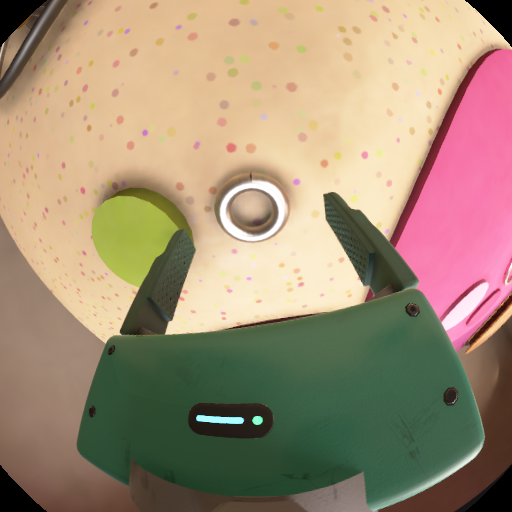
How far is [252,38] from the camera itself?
8.6cm

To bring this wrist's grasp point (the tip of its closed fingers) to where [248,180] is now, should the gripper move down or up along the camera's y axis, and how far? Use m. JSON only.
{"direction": "up", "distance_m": 0.035}

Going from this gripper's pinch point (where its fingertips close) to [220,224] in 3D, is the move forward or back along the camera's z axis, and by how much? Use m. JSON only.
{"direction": "forward", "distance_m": 0.030}

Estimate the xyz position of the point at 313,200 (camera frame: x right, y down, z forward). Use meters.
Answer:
(0.053, -0.052, 0.175)

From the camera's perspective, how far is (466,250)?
0.185 meters

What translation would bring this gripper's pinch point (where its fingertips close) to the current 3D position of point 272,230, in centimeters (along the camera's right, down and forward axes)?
(1.6, 0.1, 3.3)

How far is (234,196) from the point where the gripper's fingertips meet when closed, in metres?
0.033

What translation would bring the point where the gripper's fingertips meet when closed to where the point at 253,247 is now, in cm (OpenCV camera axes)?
(-0.2, 1.5, 6.3)

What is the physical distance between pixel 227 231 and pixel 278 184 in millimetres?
61

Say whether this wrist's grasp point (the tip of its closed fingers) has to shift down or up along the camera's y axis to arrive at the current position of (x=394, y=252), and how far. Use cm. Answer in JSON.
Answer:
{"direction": "down", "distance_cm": 2.3}

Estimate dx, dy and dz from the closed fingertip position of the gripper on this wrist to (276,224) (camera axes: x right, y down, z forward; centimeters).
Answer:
(1.9, -0.4, 2.9)

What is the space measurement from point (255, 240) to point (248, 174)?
0.061m

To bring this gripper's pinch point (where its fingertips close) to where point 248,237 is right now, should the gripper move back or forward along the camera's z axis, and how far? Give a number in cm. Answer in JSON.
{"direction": "forward", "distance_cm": 3.7}

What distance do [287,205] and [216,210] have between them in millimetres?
61

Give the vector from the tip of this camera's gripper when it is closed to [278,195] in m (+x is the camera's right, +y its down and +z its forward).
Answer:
(0.019, -0.025, 0.012)

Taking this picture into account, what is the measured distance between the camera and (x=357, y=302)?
0.891ft

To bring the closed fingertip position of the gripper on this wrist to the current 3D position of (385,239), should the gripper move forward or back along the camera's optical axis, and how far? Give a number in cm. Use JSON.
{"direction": "back", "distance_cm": 6.7}

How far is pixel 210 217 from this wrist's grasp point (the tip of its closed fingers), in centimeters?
6.0

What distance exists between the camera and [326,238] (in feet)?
0.660

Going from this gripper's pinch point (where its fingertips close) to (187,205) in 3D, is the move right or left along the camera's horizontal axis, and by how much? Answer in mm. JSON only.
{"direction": "left", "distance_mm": 64}
